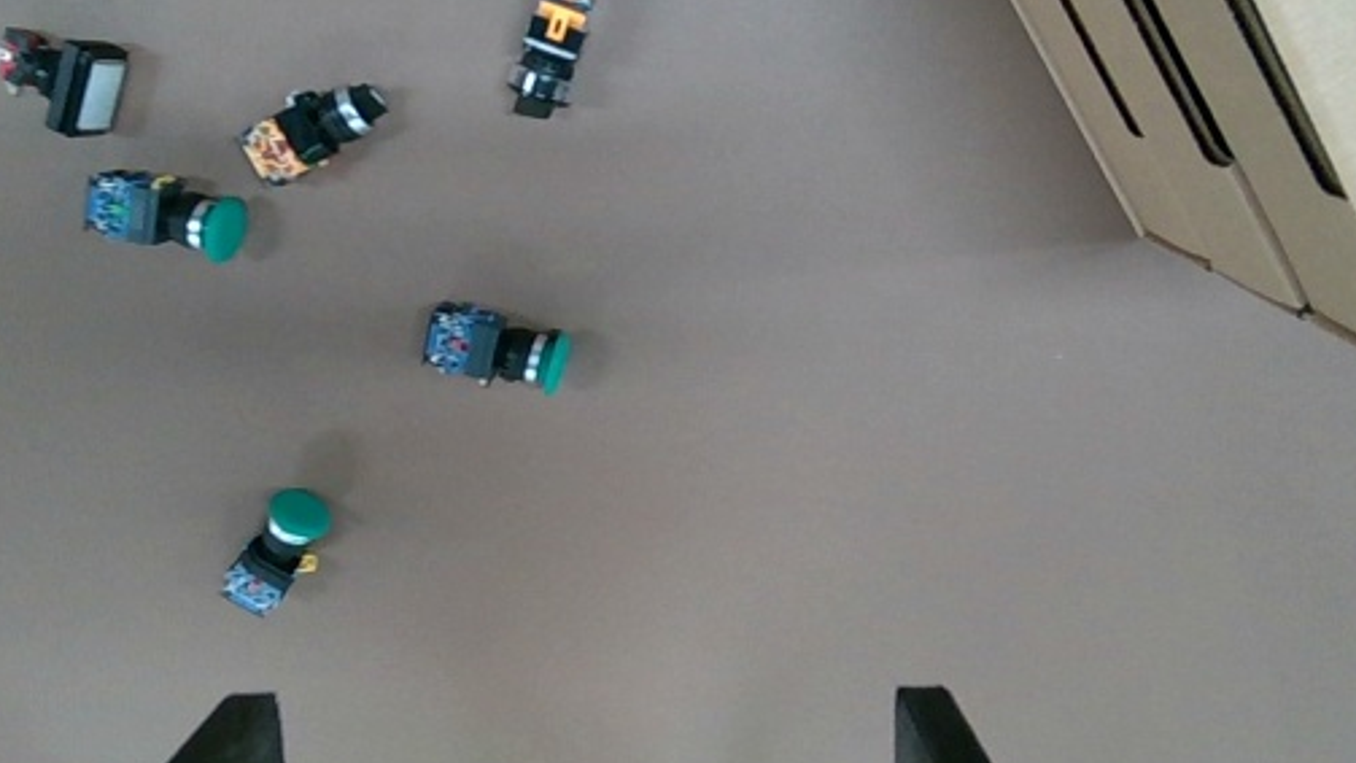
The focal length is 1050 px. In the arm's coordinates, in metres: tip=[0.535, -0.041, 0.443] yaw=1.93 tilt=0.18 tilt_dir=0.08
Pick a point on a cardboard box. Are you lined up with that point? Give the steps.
Cardboard box: at (1273, 1)
Where the gripper would land: (669, 211)
Gap right in the picture: about 0.192 m
Gap up in the picture: about 0.107 m
Picture right, in the arm's axes = (cos(yaw), sin(yaw)) = (cos(1.93), sin(1.93)) = (-0.352, 0.936)
Picture up, in the arm's axes = (-sin(yaw), cos(yaw)) = (-0.936, -0.352)
Move = gap right * picture right + gap up * picture up = 0.192 * (-0.352, 0.936) + 0.107 * (-0.936, -0.352) = (-0.168, 0.142) m
New position = tip + move = (0.535, -0.041) + (-0.168, 0.142) = (0.367, 0.101) m
Distance to move = sqrt((-0.168)^2 + 0.142^2) = 0.220 m
Lined up (within 0.02 m)? 0.220 >= 0.02, so no
